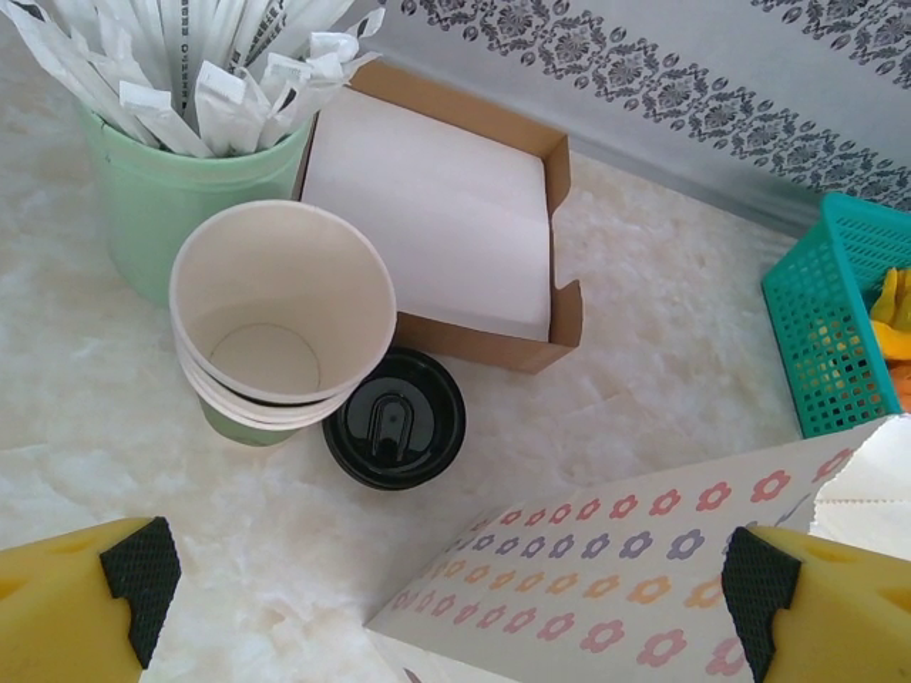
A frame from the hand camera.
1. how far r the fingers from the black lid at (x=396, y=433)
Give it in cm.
27.3 cm.
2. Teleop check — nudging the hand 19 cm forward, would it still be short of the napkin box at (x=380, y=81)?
Yes.
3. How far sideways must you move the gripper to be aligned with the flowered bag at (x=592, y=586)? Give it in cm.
Roughly 5.1 cm right.
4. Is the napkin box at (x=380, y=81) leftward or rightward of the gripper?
Left, as far as I can tell.
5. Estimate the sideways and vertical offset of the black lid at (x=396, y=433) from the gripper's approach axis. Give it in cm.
Move 3.5 cm left and 13.9 cm down.
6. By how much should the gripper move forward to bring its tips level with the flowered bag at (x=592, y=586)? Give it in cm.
Approximately 7.3 cm.
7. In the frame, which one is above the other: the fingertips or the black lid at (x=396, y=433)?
The black lid at (x=396, y=433) appears above the fingertips in the frame.
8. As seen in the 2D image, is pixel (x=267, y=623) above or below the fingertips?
In the 2D image, pixel (x=267, y=623) is below the fingertips.
